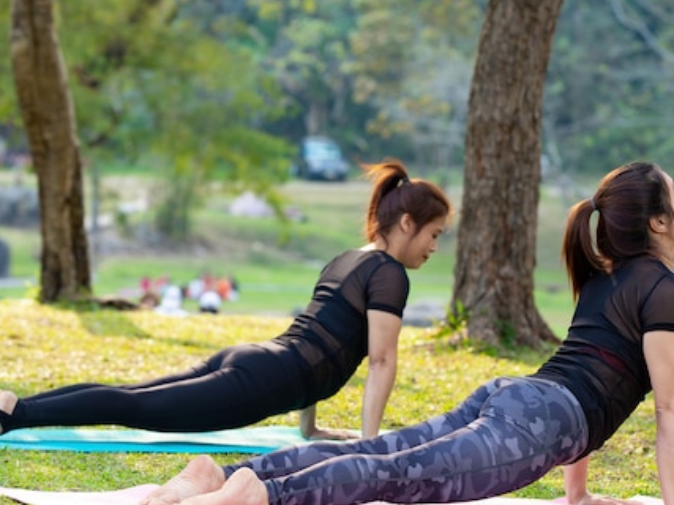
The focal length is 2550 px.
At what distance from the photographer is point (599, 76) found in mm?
57257

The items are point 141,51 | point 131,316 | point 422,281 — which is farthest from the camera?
point 422,281

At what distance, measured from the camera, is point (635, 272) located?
25.0 feet

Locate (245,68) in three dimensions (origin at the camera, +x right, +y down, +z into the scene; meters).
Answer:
(-1.27, -2.55, 35.41)

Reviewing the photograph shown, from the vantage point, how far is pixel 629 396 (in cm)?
766

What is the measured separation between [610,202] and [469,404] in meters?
0.75

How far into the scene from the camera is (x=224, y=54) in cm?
3484

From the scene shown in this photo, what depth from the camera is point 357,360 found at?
369 inches

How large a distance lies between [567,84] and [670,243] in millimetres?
49361

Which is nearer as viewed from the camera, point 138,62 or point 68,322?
point 68,322

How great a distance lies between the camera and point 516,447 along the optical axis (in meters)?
7.32

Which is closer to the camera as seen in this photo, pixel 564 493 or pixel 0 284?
pixel 564 493

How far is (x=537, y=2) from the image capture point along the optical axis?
48.4 feet

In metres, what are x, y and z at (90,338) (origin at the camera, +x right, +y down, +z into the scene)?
(-1.49, 0.52, 15.42)

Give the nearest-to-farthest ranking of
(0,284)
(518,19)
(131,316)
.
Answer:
(518,19), (131,316), (0,284)

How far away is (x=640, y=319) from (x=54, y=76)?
1061 cm

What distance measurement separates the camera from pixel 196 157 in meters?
36.4

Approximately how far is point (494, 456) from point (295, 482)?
1.89ft

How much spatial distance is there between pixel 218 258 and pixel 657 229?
1729 inches

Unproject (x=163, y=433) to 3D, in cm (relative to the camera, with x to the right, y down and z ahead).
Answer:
(-65, 68, 954)

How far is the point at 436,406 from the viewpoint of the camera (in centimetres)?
1191

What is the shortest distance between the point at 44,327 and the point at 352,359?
23.0 feet
